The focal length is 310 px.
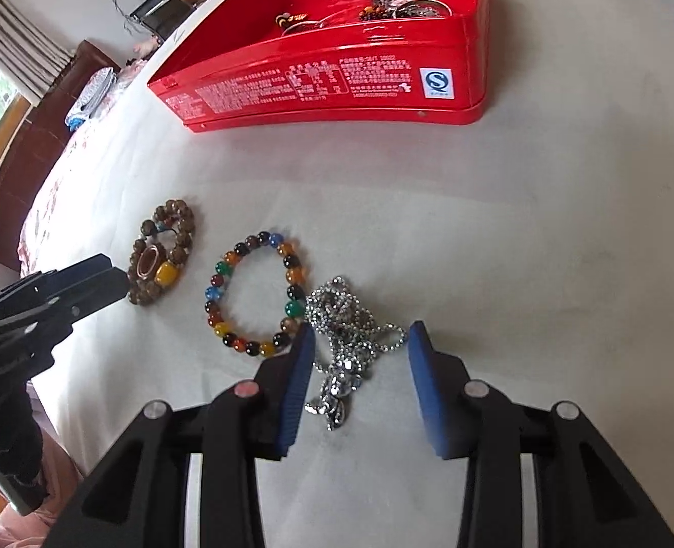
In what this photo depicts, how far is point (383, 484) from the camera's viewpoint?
108 mm

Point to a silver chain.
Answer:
[345,323]

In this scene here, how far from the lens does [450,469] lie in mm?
101

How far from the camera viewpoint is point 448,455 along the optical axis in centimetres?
6.2

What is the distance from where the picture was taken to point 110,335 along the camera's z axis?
200mm

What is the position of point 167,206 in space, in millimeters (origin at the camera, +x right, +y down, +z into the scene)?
(-128, -48, 205)

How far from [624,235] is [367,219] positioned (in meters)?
0.130

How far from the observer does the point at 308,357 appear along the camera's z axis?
109 mm

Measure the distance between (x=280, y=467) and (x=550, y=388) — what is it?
12.4 centimetres

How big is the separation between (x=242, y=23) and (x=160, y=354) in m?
0.322

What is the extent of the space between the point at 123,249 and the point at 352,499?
0.252 m

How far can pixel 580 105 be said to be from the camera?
4.78 inches

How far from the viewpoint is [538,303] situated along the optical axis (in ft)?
0.355

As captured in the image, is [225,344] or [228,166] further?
[228,166]

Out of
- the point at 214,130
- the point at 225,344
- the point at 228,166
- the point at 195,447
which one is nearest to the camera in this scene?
the point at 195,447

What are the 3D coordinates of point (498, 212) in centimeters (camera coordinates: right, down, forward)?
(7.3, -2.7, 12.5)

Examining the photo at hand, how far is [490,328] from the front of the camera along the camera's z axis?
0.113 metres

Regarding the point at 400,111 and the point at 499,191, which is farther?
the point at 400,111
